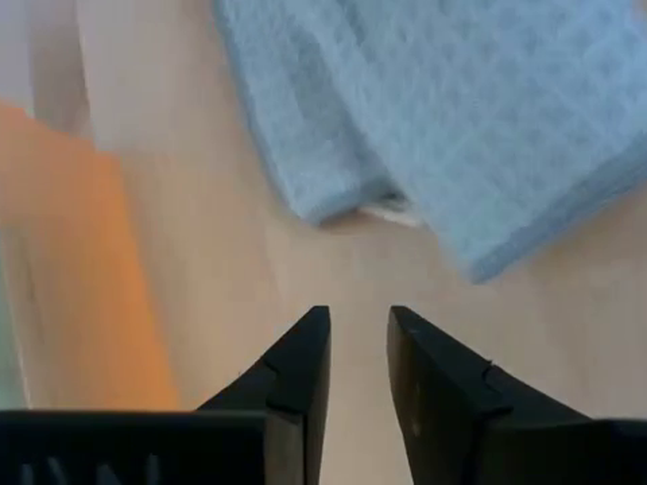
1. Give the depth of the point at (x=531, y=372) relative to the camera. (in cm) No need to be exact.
About 14 cm
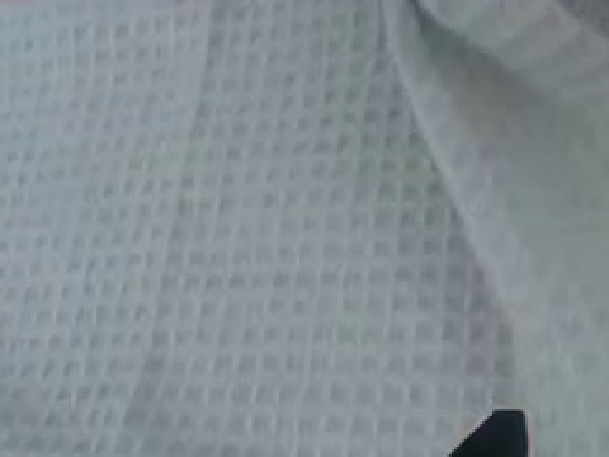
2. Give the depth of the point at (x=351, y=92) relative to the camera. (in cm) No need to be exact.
About 25 cm
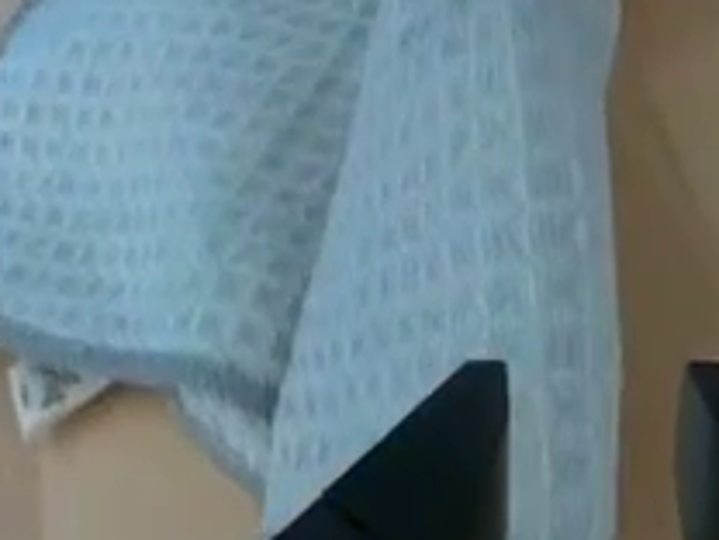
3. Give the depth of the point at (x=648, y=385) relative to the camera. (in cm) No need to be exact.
About 19 cm
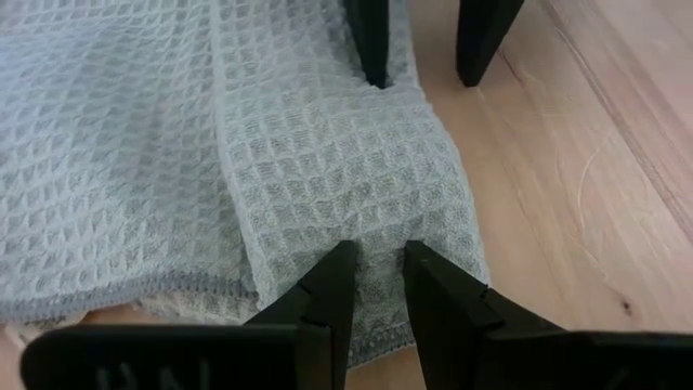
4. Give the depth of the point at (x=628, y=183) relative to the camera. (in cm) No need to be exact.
About 12 cm
